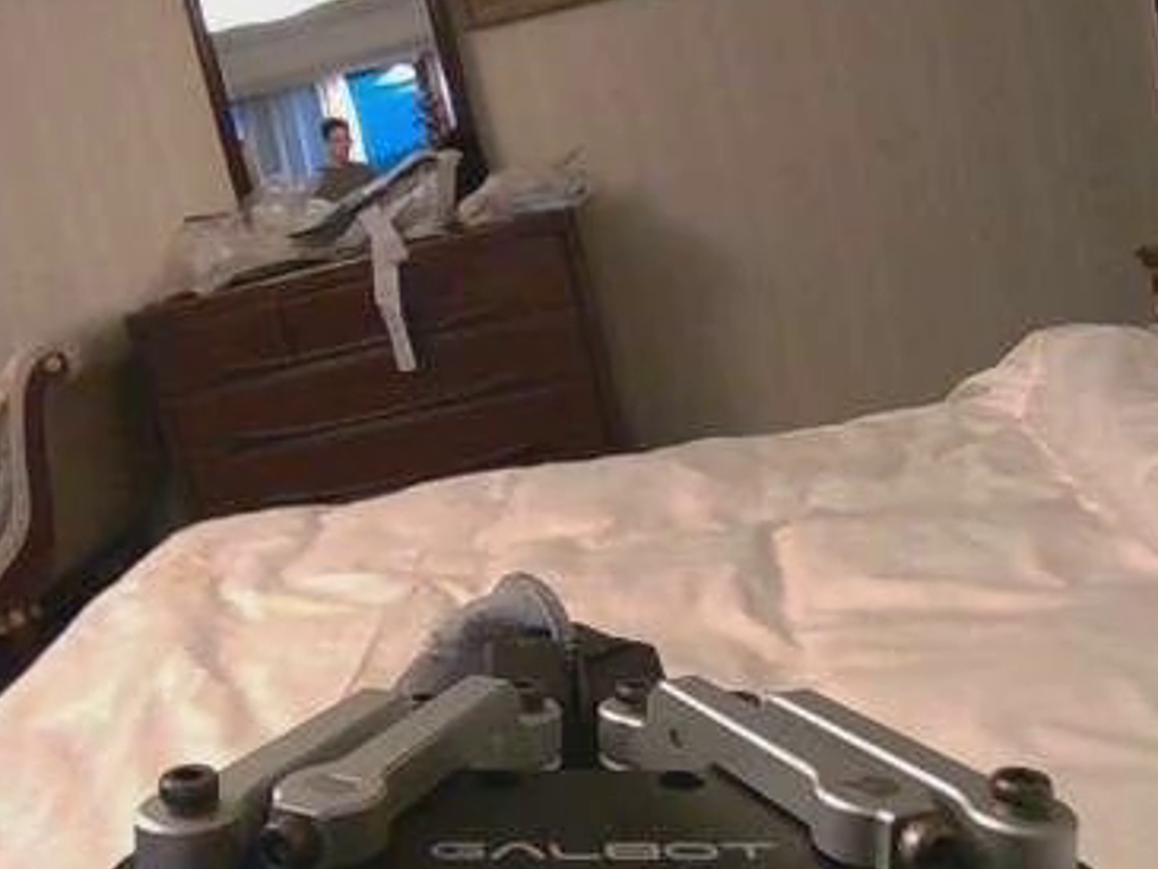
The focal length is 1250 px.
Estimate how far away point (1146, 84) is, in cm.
330.0
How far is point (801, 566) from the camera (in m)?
1.094
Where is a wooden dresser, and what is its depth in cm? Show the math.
Location: (283, 401)
Endpoints: (159, 421), (594, 328)
Span in the image = √((594 - 159)² + (421 - 328)²) = 445 px
Real span ≈ 114.6 cm
Distance = focal length × real span / span in the image = 1250 × 114.6 / 445 = 321.9 cm
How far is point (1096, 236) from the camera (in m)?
3.384
